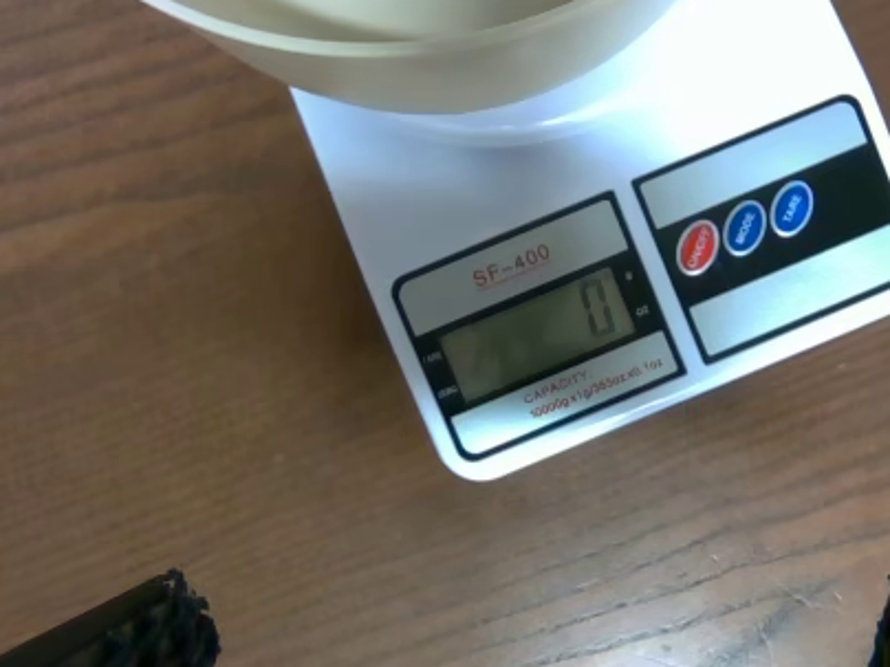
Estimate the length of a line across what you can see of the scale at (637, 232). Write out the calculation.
Actual size ≈ 15.0 cm
Opposite edges: (371, 294), (872, 94)
Apparent size = √((872 − 371)² + (294 − 94)²) = 539 px
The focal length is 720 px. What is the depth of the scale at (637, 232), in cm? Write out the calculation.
Distance from the camera = focal length × actual size ÷ apparent size = 720 × 15.0 ÷ 539 = 20.0 cm
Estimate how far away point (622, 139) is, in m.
0.20
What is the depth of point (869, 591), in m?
0.21
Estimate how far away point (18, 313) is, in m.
0.22
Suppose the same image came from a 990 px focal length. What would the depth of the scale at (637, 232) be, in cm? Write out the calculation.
Distance from the camera = focal length × actual size ÷ apparent size = 990 × 15.0 ÷ 539 = 27.6 cm
